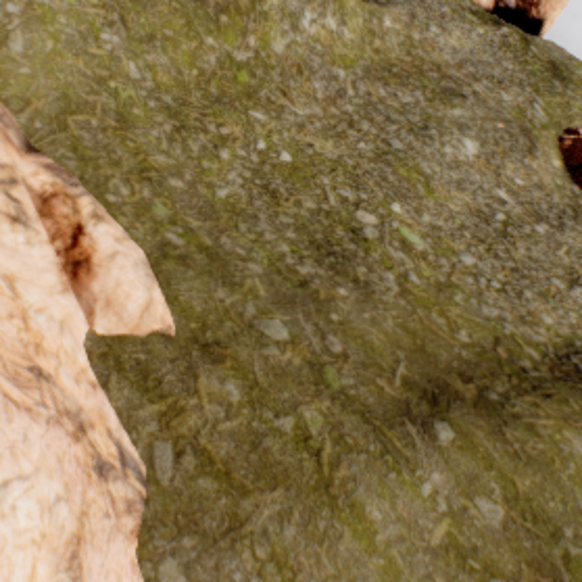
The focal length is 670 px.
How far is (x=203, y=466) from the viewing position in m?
17.9

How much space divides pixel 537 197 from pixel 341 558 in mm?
38469

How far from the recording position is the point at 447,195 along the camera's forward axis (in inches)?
1684

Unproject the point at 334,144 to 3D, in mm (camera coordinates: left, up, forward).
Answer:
(-2686, 9212, 40306)

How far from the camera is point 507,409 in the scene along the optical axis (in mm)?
26672

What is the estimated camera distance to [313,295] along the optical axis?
1088 inches

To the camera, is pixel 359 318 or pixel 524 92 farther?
pixel 524 92

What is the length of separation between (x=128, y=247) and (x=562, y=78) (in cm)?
6731

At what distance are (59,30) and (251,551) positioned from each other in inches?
958

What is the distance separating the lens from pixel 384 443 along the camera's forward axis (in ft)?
72.1

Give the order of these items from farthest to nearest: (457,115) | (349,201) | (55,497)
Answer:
(457,115) > (349,201) > (55,497)

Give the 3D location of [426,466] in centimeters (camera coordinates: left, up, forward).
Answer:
(-418, -516, 2225)

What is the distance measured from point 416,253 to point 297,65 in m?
17.0

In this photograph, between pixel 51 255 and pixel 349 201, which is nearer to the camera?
pixel 51 255

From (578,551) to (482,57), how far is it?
56242 millimetres

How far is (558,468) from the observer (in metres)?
24.8

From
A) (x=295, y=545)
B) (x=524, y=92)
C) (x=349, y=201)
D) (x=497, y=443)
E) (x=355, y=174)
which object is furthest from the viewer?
(x=524, y=92)

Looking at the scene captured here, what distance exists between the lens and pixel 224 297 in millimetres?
24647

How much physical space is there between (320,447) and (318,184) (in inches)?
734

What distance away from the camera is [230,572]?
1607cm

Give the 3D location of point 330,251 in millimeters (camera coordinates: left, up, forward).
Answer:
(-1814, 2077, 31267)

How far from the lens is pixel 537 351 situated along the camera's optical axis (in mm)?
32007

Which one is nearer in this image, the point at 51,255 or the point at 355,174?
the point at 51,255
